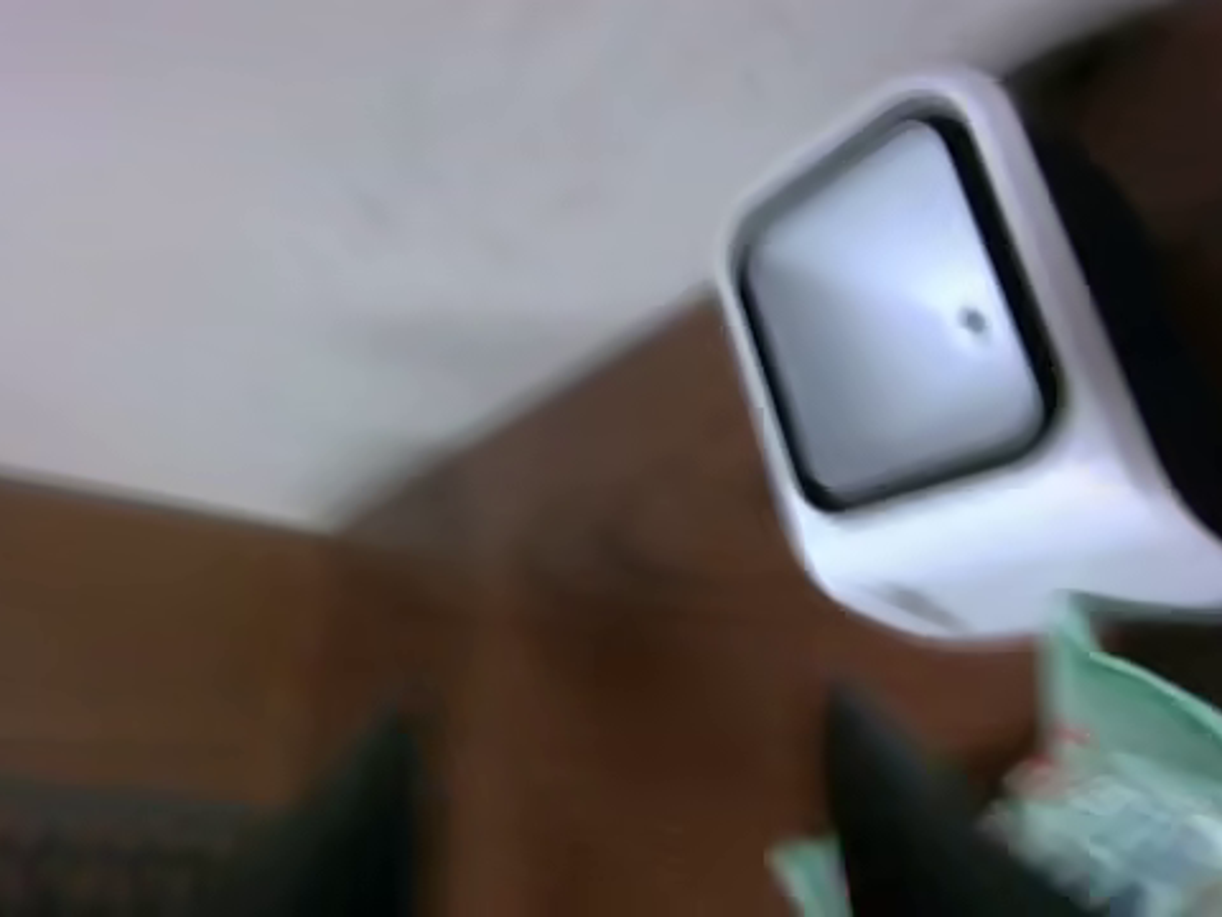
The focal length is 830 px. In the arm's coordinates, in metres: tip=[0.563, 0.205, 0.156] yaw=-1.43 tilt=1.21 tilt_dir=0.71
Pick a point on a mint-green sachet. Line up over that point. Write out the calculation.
Mint-green sachet: pixel (1162, 803)
Going straight down, the gripper lands at: (1163, 814)
Error right in the picture ≈ 0.001 m
Error up in the picture ≈ 0.002 m
Picture right, in the arm's axes = (cos(yaw), sin(yaw)) = (cos(-1.43), sin(-1.43)) = (0.140, -0.990)
Picture up, in the arm's axes = (-sin(yaw), cos(yaw)) = (0.990, 0.140)
Move = error right × picture right + error up × picture up = 0.001 × (0.140, -0.990) + 0.002 × (0.990, 0.140) = (0.002, -0.001) m
Goal = tip + move = (0.563, 0.205) + (0.002, -0.001) = (0.565, 0.204) m
Length of the move = √(0.002² + (-0.001)²) = 0.002 m
Lined up already (within 0.02 m)? 0.002 < 0.02, so yes
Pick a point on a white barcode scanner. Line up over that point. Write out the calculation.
White barcode scanner: pixel (920, 360)
Going straight down, the gripper lands at: (1163, 814)
Error right in the picture ≈ 0.001 m
Error up in the picture ≈ 0.088 m
Picture right, in the arm's axes = (cos(yaw), sin(yaw)) = (cos(-1.43), sin(-1.43)) = (0.140, -0.990)
Picture up, in the arm's axes = (-sin(yaw), cos(yaw)) = (0.990, 0.140)
Move = error right × picture right + error up × picture up = 0.001 × (0.140, -0.990) + 0.088 × (0.990, 0.140) = (0.087, 0.011) m
Goal = tip + move = (0.563, 0.205) + (0.087, 0.011) = (0.650, 0.216) m
Length of the move = √(0.087² + 0.011²) = 0.088 m
Lined up already (within 0.02 m)? 0.088 ≥ 0.02, so no
